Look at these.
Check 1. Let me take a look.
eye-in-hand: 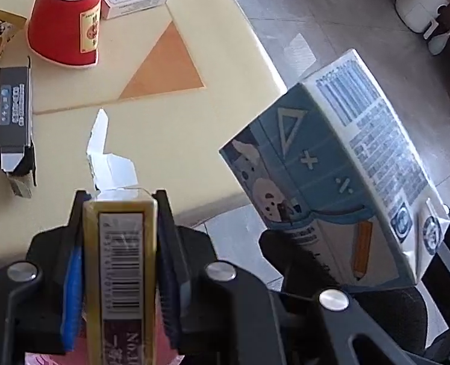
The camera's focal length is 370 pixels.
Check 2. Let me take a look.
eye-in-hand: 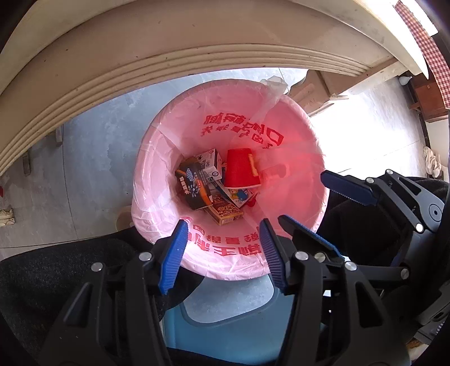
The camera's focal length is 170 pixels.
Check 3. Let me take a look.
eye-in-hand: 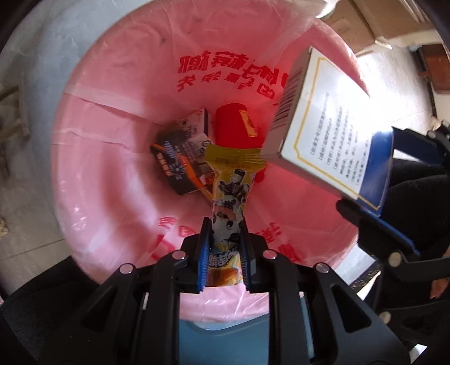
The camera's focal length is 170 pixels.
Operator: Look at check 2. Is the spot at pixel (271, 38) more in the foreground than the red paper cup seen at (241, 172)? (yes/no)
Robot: yes
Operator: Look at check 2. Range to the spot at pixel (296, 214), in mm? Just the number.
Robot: 255
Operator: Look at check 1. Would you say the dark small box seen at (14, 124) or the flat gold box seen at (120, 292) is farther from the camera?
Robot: dark small box
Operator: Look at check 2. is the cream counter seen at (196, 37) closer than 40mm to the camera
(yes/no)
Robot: no
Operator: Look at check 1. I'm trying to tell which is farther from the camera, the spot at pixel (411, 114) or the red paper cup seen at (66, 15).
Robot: spot at pixel (411, 114)
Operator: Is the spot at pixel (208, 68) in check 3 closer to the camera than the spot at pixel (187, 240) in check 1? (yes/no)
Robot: no
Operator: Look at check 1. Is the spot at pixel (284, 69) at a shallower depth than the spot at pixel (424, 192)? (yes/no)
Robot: no
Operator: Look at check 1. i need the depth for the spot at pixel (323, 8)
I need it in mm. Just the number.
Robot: 1462
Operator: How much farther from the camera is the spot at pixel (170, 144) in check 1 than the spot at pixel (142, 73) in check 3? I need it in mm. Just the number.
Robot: 236
